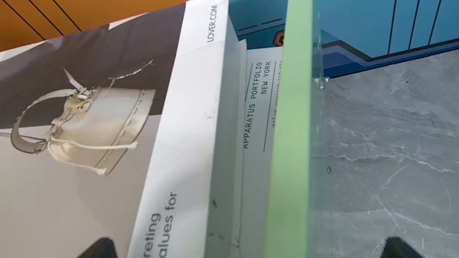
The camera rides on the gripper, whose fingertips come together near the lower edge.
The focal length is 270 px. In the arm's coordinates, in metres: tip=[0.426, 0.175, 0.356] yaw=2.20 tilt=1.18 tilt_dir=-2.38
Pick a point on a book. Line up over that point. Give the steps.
Book: pixel (72, 139)
Spot straight below the gripper: (244, 251)
Gap right in the image: about -0.098 m
Gap up in the image: about 0.058 m
Image right, in the arm's axes = (cos(yaw), sin(yaw)) = (cos(2.20), sin(2.20)) = (-0.589, 0.808)
Image up, in the arm's axes = (-sin(yaw), cos(yaw)) = (-0.808, -0.589)
Move = gap right * image right + gap up * image up = -0.098 * (-0.589, 0.808) + 0.058 * (-0.808, -0.589) = (0.011, -0.113) m
New position = tip + move = (0.426, 0.175) + (0.011, -0.113) = (0.437, 0.062) m
Length of the move = sqrt(0.011^2 + (-0.113)^2) = 0.114 m
Already lined up (within 0.02 m)? 0.114 >= 0.02, so no
